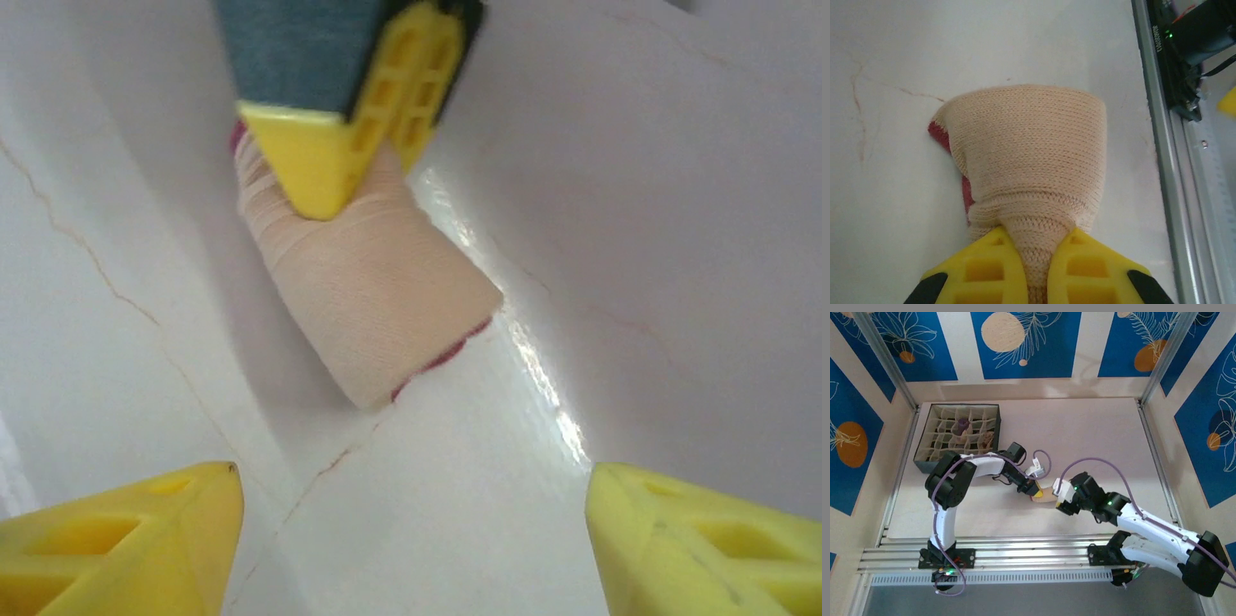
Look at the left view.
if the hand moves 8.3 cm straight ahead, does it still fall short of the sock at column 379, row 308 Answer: no
